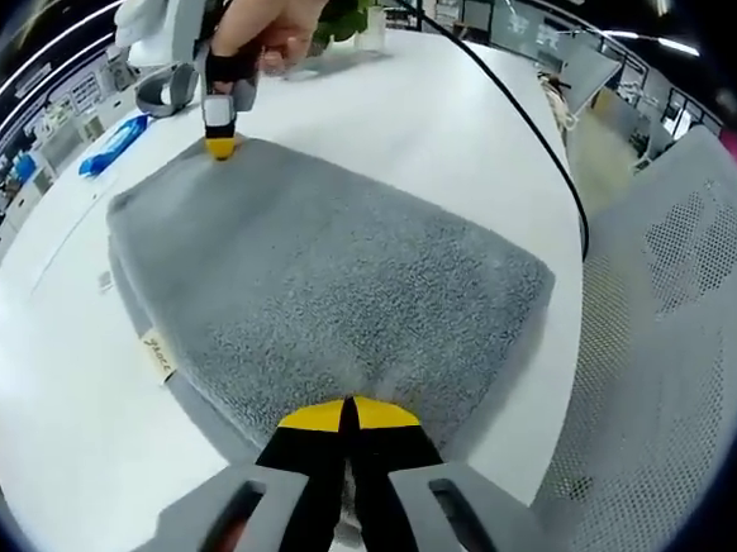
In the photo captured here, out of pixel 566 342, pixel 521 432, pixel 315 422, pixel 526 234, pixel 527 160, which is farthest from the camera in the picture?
pixel 527 160

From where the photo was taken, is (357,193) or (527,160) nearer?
(357,193)

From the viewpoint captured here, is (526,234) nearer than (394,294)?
No

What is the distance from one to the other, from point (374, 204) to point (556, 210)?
17.7 centimetres

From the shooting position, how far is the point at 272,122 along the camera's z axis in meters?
0.284

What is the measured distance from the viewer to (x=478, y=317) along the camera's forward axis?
0.136 meters

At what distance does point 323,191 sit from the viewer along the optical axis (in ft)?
0.614

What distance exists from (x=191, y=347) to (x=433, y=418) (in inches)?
5.20

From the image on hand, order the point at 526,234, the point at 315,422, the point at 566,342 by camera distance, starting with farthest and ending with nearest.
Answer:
the point at 526,234 → the point at 566,342 → the point at 315,422

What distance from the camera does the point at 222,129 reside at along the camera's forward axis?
181 millimetres

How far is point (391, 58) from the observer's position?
1.615ft

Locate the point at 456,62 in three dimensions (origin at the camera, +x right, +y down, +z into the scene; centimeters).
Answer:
(24.1, -57.1, 52.1)

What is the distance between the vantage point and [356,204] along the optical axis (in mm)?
179

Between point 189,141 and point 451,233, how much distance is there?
36.1cm

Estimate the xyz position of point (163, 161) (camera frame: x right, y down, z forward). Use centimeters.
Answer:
(-27.1, -15.4, 25.6)

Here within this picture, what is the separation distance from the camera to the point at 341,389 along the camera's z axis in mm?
116

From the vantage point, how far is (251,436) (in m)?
0.103

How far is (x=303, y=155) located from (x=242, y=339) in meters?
0.166

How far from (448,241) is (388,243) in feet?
0.127

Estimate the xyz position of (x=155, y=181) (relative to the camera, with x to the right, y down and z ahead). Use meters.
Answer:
(-0.222, -0.100, 0.201)

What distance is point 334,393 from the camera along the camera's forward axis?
0.376ft

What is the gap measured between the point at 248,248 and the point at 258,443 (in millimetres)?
115
